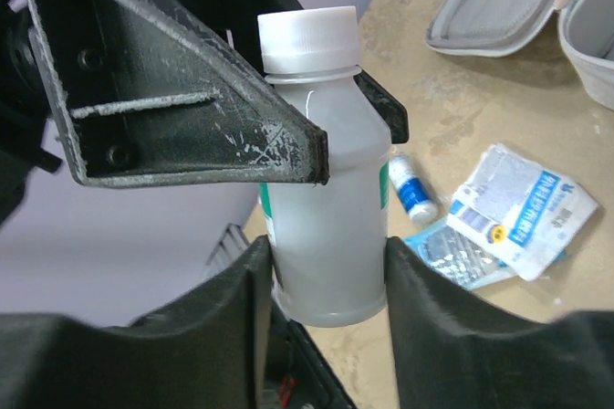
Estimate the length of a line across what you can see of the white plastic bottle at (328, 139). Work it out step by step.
True span ≈ 9.6 cm
Opposite edges: (328, 7), (330, 327)
Span in the image = √((330 - 328)² + (327 - 7)²) = 320 px
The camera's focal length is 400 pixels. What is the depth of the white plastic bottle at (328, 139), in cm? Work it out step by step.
Distance from the camera = focal length × true span / span in the image = 400 × 9.6 / 320 = 12.0 cm
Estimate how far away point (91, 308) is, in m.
0.686
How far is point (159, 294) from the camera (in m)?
0.747
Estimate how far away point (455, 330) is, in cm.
6.5
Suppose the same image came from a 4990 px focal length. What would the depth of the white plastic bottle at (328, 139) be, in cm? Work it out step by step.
Distance from the camera = focal length × true span / span in the image = 4990 × 9.6 / 320 = 149.7 cm
